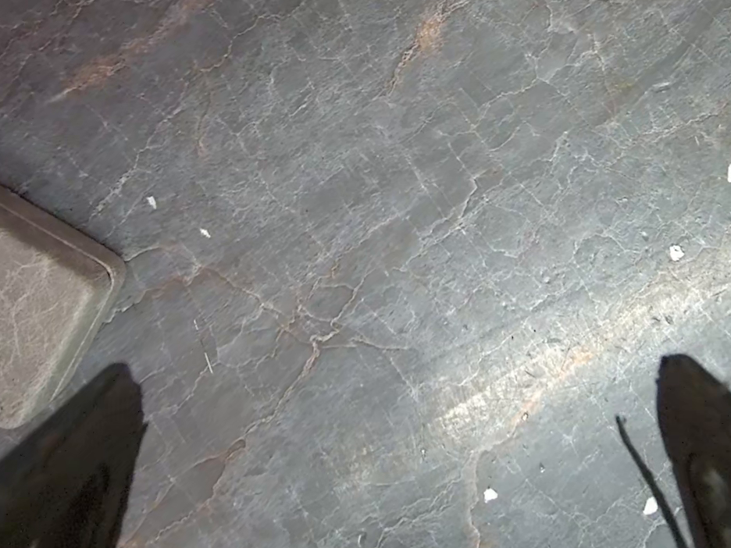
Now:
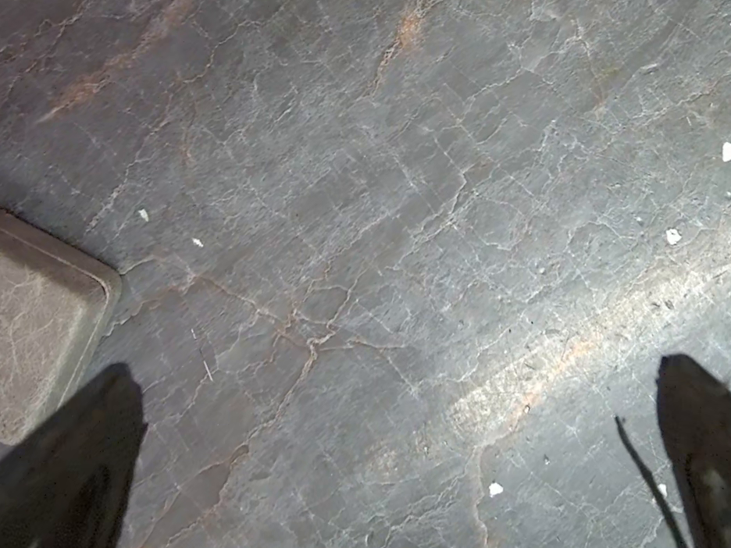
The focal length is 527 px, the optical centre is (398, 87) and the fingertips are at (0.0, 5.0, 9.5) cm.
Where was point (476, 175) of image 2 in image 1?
[487, 181]
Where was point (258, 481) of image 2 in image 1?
[253, 476]
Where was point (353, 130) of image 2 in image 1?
[367, 129]
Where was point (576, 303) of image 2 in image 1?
[579, 313]
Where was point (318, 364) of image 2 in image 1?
[320, 362]
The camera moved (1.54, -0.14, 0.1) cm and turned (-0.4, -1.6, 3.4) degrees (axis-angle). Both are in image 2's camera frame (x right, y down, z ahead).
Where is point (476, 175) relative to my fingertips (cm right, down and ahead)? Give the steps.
Match in image 1: (487, 181)
Lens distortion: small
Corrected for the turn = (487, 181) rotated by (0.4, 1.6, -3.4) degrees = (507, 172)
Shift in x = 507 − 476 = 31 px
Pixels from centre = 507 − 398 = 109 px
Depth = (focal length × move right − pixels from centre × move ahead) / shift = (527 × 1.54 − 109 × 0.1) / 31 = (811.58 − 10.9) / 31 = 800.68 / 31 = 25.8 cm
Right of the camera ≈ 3.8 cm
Down from the camera ≈ 4.0 cm
From the fingertips = (right, down, depth) − fingertips = (3.8, 4.0, 25.8) − (0.0, 5.0, 9.5) = (3.8, -1.0, 16.3) cm
Between the fingers? no
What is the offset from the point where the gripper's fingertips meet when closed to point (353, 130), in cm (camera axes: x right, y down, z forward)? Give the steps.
Match in image 1: (367, 129)
Lens distortion: small
Corrected for the turn = (367, 129) rotated by (0.4, 1.6, -3.4) degrees = (384, 127)
Shift in x = 384 − 353 = 31 px
Pixels from centre = 384 − 398 = -14 px
Depth = (focal length × move right − pixels from centre × move ahead) / shift = (527 × 1.54 − (-14) × 0.1) / 31 = (811.58 − (-1.4)) / 31 = 812.98 / 31 = 26.2 cm
Right of the camera = (x − centre x) × depth / focal length = (353 − 398) × 26.2 / 527 = -2.2 cm
Down from the camera = (y − centre y) × depth / focal length = (130 − 87) × 26.2 / 527 = 2.1 cm
From the fingertips = (right, down, depth) − fingertips = (-2.2, 2.1, 26.2) − (0.0, 5.0, 9.5) = (-2.2, -2.9, 16.7) cm
Between the fingers? no
